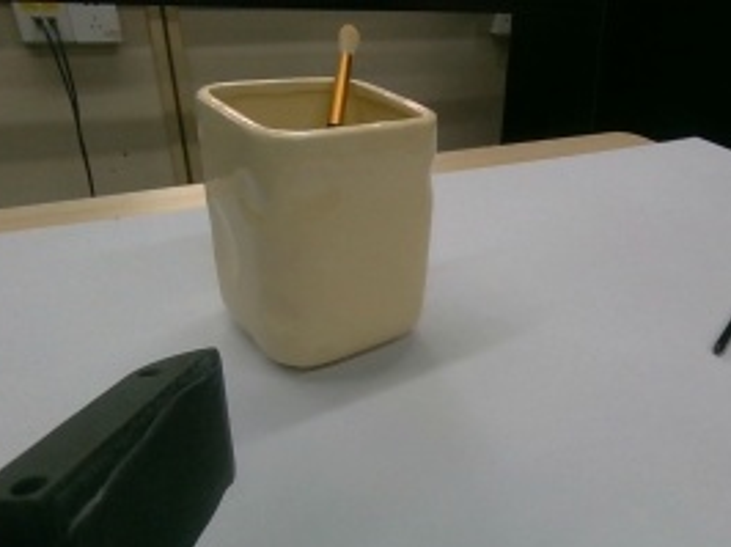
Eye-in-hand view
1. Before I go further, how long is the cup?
5.4 inches
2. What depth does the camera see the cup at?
8.8 inches
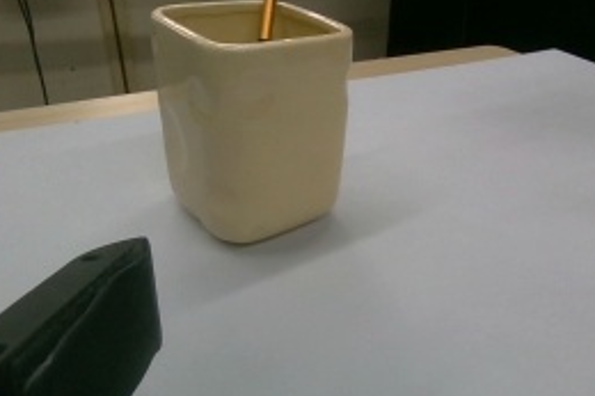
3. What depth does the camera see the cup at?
8.7 inches
